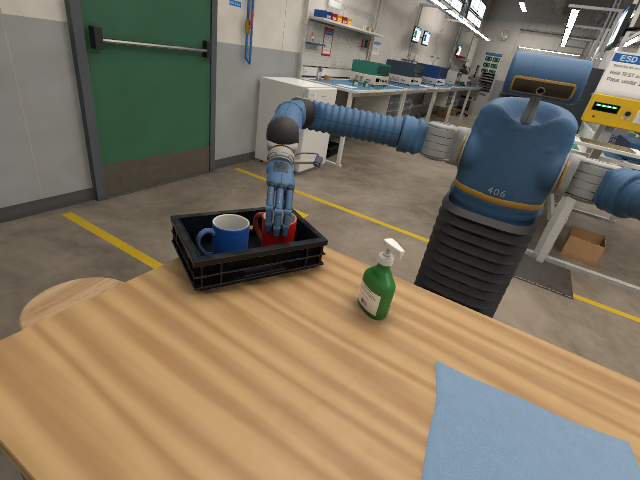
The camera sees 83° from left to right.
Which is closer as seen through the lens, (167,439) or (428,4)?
(167,439)

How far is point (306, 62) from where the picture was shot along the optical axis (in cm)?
410.4

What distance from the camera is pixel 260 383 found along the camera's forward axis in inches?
21.74

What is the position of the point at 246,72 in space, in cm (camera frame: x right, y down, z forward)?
(-69.4, -158.2, 339.6)

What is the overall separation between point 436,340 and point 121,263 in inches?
72.25

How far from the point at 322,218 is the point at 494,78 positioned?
36.945 feet

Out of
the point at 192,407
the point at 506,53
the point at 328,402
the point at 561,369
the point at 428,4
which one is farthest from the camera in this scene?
the point at 506,53

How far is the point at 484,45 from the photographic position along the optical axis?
11680mm

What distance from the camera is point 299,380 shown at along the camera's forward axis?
56.8 cm

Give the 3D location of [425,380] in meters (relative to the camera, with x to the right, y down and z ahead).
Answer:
(0.179, 0.238, 0.609)

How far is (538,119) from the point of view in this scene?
45.89 inches

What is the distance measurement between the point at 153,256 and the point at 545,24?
13.304 meters

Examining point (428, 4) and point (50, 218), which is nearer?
point (50, 218)

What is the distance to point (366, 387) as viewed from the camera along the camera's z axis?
0.577 m

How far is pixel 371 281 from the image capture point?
0.705 metres

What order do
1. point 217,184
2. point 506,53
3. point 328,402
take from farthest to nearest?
point 506,53 → point 217,184 → point 328,402

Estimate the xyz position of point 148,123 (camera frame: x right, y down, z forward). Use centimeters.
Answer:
(-127.9, -86.9, 268.2)

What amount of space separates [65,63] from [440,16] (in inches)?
304.20

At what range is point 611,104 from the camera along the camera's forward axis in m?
2.218

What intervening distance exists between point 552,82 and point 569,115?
17.1 centimetres

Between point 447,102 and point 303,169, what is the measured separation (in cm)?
566.2

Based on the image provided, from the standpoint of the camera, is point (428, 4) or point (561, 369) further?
point (428, 4)

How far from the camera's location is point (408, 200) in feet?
11.775
